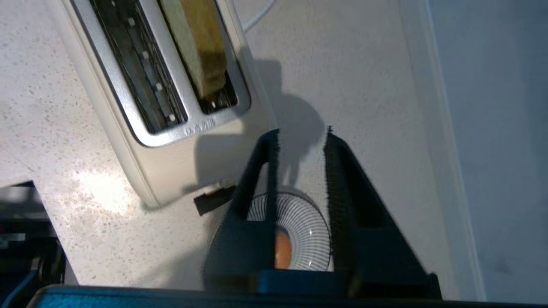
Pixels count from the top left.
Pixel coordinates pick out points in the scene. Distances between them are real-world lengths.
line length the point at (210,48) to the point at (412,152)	0.450 meters
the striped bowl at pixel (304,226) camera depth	0.415 meters
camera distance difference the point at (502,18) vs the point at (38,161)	0.056 meters
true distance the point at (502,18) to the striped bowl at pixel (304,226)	0.389 meters
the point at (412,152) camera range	0.497 meters
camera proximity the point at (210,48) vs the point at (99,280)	The point at (210,48)
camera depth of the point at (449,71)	0.446 meters
